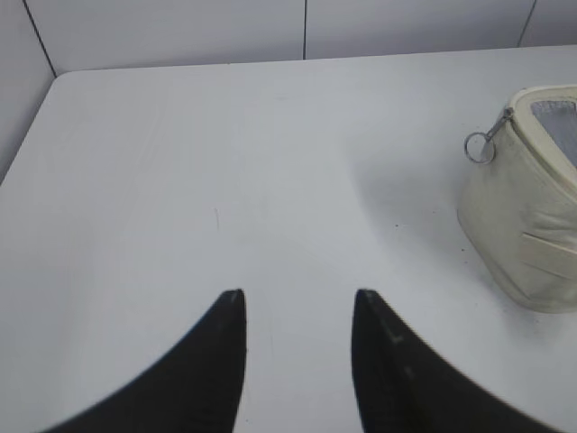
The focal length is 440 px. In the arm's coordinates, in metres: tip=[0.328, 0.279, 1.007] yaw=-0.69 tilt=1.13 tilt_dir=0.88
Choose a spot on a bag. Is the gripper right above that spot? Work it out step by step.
Bag: at (517, 205)
Going straight down, the gripper lands: below the image
Offset right in the image ≈ 0.180 m
Offset up in the image ≈ 0.189 m
Image right, in the arm's axes = (cos(yaw), sin(yaw)) = (cos(-0.69), sin(-0.69)) = (0.771, -0.637)
Image up, in the arm's axes = (-sin(yaw), cos(yaw)) = (0.637, 0.771)
Move = offset right * image right + offset up * image up = 0.180 * (0.771, -0.637) + 0.189 * (0.637, 0.771) = (0.259, 0.031) m
Goal = tip + move = (0.328, 0.279) + (0.259, 0.031) = (0.587, 0.310) m
Length of the move = sqrt(0.259^2 + 0.031^2) = 0.261 m
Lined up (within 0.02 m)? 0.261 >= 0.02, so no
